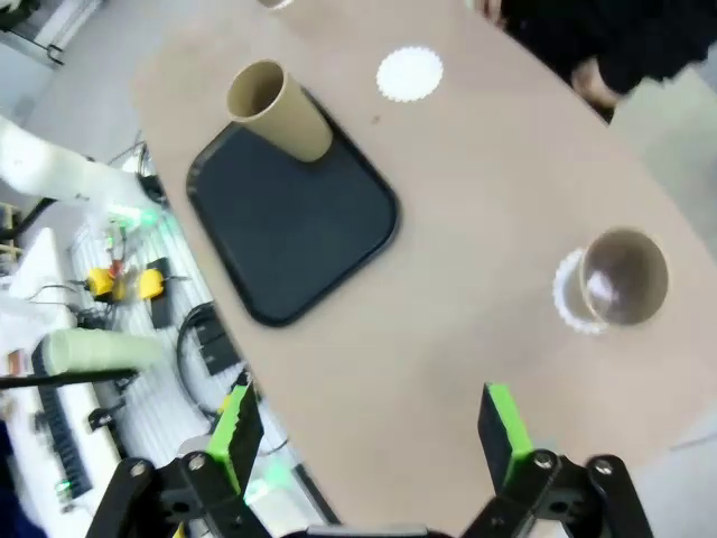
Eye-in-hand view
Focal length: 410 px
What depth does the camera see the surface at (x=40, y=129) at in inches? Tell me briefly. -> The camera is 102.3 inches from the surface at (x=40, y=129).
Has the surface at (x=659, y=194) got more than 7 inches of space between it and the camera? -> Yes
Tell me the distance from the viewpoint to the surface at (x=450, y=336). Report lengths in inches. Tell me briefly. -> It's about 18.8 inches away.
